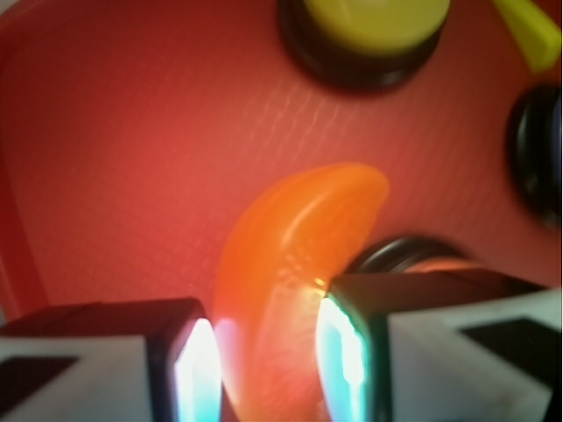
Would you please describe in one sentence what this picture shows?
A gripper's two fingers reach over a red surface towards a smooth, curved orange object, with round black pieces, one of them topped in yellow, lying around it.
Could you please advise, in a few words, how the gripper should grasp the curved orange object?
Gently, across its narrow width.
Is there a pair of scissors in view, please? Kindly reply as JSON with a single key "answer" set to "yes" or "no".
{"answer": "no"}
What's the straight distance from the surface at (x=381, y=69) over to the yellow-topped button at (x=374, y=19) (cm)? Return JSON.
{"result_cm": 2.4}
